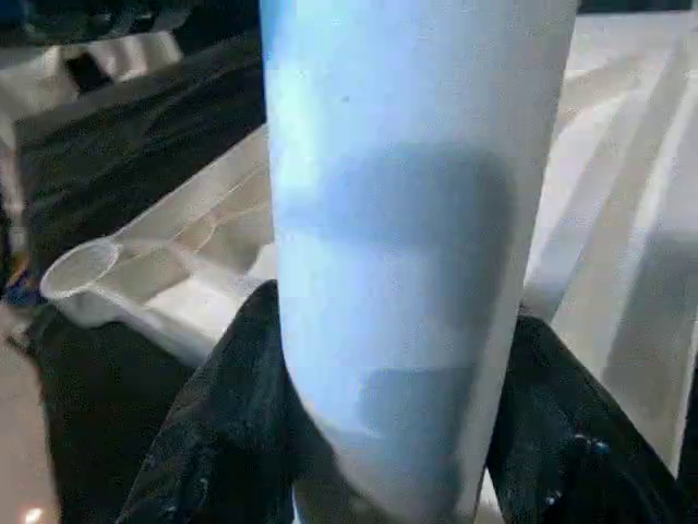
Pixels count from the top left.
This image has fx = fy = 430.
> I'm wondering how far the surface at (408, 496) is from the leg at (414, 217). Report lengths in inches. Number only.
2.0
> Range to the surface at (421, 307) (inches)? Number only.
2.4
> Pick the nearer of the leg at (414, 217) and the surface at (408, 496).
leg at (414, 217)
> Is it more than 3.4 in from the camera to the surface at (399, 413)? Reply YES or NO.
NO.
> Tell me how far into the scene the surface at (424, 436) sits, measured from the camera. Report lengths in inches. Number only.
2.8
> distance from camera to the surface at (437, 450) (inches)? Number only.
2.9
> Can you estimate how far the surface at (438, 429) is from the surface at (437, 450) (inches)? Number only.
0.2
